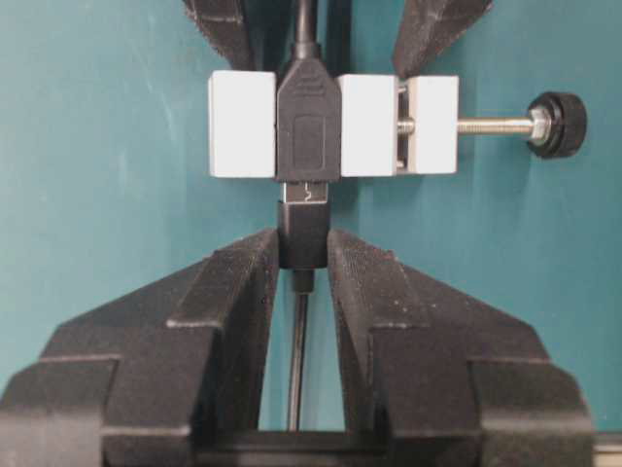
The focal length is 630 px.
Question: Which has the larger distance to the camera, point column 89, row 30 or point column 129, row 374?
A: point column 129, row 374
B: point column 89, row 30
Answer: B: point column 89, row 30

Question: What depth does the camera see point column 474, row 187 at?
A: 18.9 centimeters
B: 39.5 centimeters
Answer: A: 18.9 centimeters

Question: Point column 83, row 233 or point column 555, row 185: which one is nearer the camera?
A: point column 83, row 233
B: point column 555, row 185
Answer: A: point column 83, row 233

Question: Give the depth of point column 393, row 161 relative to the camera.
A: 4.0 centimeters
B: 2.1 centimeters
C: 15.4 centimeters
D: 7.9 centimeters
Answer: C: 15.4 centimeters

